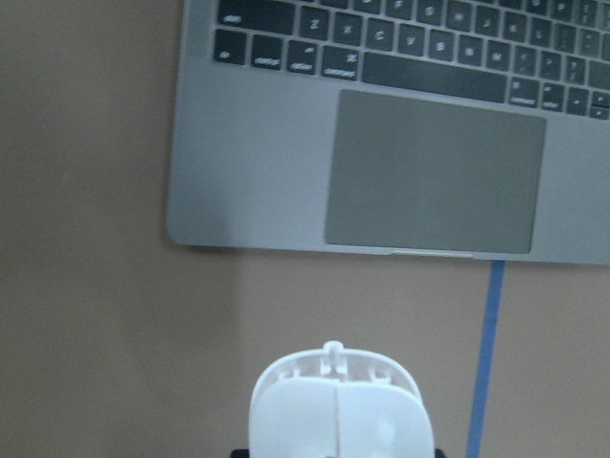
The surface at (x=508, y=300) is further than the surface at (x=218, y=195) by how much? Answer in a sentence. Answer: The depth of the surface at (x=508, y=300) exceeds that of the surface at (x=218, y=195) by 5.7cm.
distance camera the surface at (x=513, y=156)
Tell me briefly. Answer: Measured from the camera, the surface at (x=513, y=156) is 28.0cm away.
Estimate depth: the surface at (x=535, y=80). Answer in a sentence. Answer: The z-distance from the camera to the surface at (x=535, y=80) is 27.8cm.
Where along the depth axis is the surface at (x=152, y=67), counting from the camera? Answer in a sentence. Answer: In camera coordinates, the surface at (x=152, y=67) has a depth of 23.2cm.
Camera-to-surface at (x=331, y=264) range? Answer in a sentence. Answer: The distance between the lens and the surface at (x=331, y=264) is 26.7cm.
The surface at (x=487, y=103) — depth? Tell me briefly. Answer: Measured from the camera, the surface at (x=487, y=103) is 27.1cm away.
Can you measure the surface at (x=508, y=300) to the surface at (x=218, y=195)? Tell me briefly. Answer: Straight-line distance, the surface at (x=508, y=300) to the surface at (x=218, y=195): 20.3cm.
